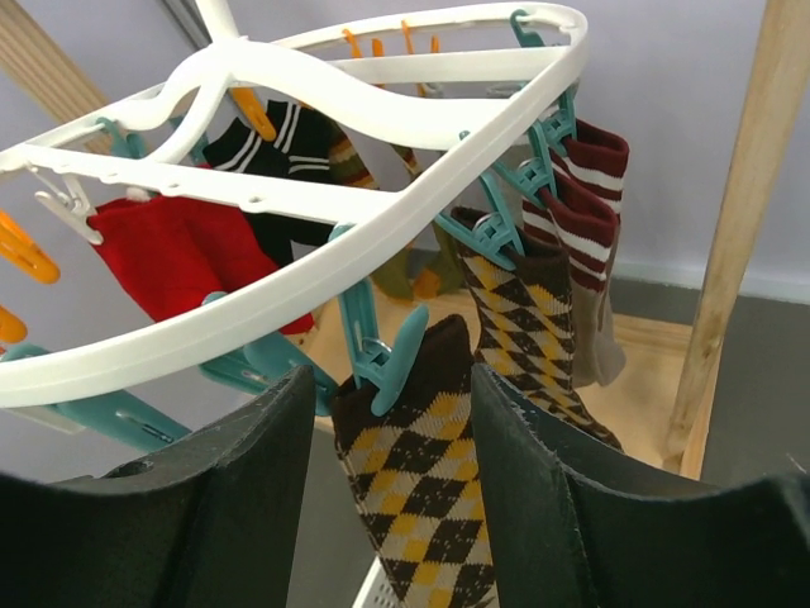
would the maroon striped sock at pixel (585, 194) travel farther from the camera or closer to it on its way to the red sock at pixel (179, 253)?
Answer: Farther
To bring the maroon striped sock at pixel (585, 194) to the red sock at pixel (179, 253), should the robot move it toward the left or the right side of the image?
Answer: Left
